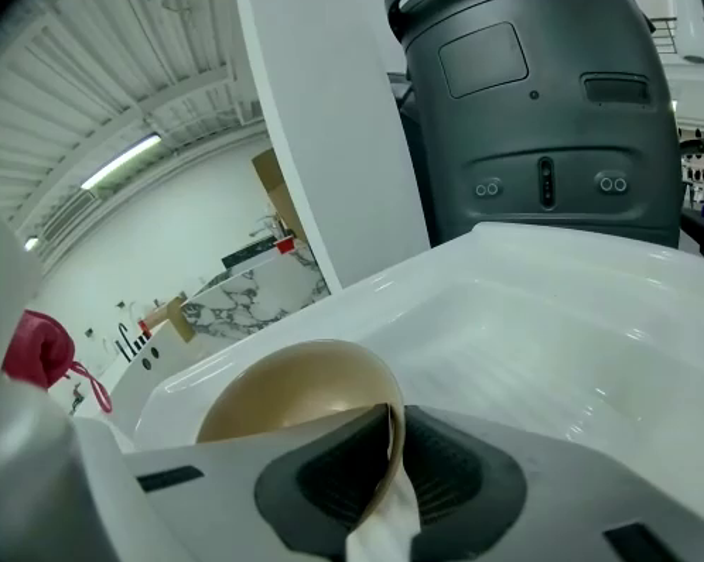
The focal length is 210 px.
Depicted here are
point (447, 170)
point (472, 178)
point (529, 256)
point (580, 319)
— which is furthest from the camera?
point (447, 170)

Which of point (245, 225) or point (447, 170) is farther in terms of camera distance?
point (245, 225)

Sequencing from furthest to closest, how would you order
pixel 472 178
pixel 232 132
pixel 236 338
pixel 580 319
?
1. pixel 232 132
2. pixel 236 338
3. pixel 472 178
4. pixel 580 319

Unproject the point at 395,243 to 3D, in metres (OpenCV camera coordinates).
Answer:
(0.094, -0.085, 0.469)

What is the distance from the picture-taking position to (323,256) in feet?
1.601

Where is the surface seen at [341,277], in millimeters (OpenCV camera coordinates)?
(-22, -7, 446)

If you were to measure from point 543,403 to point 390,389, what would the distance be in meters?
0.108

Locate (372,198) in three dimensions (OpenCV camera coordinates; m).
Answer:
(0.038, -0.170, 0.428)

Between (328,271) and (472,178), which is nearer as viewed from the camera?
(472,178)

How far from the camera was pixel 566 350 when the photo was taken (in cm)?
10.6

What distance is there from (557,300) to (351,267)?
0.363 m

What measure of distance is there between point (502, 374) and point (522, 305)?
0.071 m

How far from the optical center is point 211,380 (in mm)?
183

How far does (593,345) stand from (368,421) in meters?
0.170

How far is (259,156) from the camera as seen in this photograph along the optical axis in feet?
4.164

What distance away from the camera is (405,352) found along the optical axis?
0.604ft

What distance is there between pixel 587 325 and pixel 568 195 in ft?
1.004

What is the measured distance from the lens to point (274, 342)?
0.203m

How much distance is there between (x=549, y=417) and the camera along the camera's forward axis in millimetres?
83

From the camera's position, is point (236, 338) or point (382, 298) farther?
point (236, 338)

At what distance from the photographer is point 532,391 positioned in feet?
0.344

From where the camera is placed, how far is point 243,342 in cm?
20.9

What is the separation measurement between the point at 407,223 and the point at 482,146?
8.96 inches
